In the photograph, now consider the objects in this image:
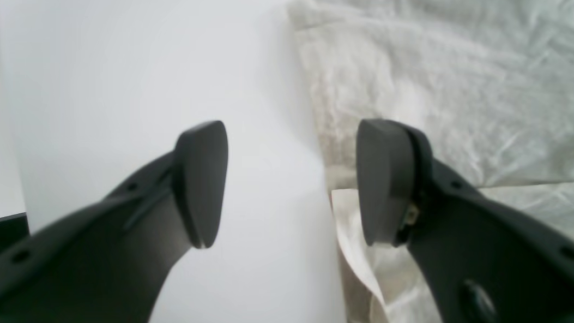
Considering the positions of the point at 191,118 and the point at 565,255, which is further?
the point at 191,118

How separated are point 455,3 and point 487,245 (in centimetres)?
20.5

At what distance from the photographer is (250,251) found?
24.9 centimetres

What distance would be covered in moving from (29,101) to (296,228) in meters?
0.29

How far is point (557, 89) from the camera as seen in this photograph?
19.2cm

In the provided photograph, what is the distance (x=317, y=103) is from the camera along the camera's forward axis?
228mm

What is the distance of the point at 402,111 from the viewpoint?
0.21 metres

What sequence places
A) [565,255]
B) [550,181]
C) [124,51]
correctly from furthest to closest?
1. [124,51]
2. [550,181]
3. [565,255]

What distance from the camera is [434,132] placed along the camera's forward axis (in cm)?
21.1

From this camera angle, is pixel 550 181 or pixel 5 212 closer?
pixel 550 181

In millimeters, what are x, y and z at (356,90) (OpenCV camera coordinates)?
(53, -53, 221)

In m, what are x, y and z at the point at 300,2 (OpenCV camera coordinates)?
(0.011, -0.124, 0.228)

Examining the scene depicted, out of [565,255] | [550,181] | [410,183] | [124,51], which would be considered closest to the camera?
[565,255]

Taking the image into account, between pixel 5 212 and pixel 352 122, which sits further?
pixel 5 212

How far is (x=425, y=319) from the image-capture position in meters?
0.22

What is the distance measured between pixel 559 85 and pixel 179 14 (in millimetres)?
295

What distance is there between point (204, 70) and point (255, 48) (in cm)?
4.8

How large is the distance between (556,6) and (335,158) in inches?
7.13

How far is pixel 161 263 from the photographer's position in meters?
0.08

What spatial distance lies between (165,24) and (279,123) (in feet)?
0.44

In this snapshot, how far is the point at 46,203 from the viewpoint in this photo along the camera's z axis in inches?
11.90

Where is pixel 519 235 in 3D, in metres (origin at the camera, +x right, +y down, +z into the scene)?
(0.045, 0.014, 0.055)

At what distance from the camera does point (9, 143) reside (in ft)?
1.03
